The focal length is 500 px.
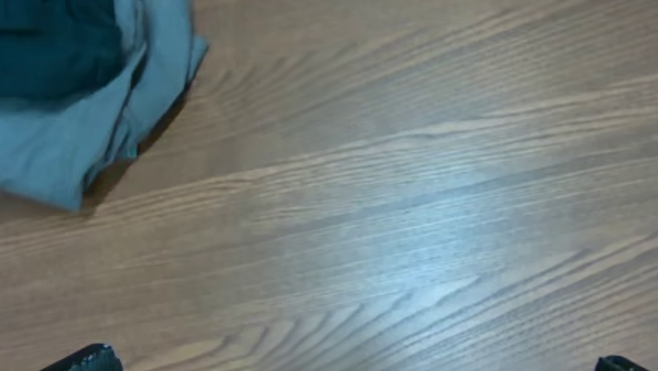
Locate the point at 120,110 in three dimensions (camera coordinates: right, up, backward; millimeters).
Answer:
(-196, 71, -479)

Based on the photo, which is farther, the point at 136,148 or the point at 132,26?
the point at 136,148

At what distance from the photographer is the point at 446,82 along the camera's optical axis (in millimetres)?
536

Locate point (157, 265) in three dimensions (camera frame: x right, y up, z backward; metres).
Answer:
(-0.172, -0.081, -0.504)

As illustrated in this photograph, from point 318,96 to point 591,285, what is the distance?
33.9cm

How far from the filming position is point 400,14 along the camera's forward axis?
22.30 inches

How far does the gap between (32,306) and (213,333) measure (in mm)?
187

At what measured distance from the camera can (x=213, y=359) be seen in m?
0.472

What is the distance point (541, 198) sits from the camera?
0.489 meters

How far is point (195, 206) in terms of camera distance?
0.519 meters

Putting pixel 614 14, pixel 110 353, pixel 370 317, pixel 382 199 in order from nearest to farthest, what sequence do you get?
pixel 110 353 < pixel 370 317 < pixel 382 199 < pixel 614 14

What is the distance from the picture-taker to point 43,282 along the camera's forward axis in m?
0.510

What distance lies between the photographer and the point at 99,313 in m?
0.495

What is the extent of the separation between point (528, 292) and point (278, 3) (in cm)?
42.0

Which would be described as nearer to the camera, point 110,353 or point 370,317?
point 110,353

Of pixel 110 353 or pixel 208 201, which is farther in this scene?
pixel 208 201

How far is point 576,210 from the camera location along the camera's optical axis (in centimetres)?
48.2

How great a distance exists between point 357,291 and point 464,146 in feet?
0.611

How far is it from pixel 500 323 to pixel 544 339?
43mm

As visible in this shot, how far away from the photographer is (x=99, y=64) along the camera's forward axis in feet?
1.496

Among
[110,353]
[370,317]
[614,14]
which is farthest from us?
[614,14]

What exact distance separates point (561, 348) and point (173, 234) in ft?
1.296

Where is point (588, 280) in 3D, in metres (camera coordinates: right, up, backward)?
(0.252, -0.092, -0.461)
